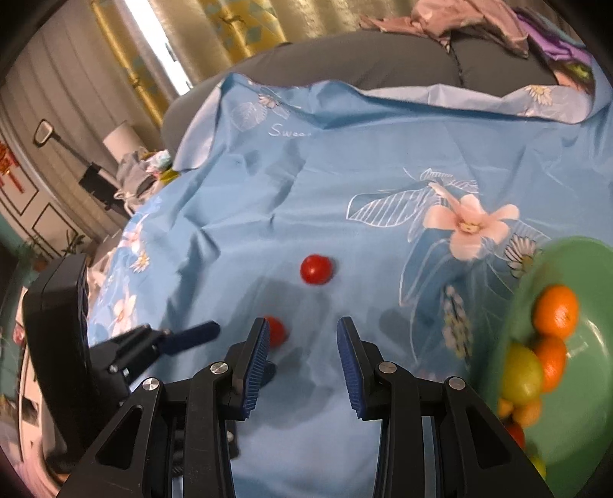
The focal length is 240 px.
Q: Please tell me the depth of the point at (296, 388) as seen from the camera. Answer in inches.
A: around 6.7 inches
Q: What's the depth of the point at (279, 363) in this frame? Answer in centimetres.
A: around 18.8 centimetres
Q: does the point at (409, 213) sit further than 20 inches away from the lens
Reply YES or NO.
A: NO
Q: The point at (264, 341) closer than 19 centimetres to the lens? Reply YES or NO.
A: YES
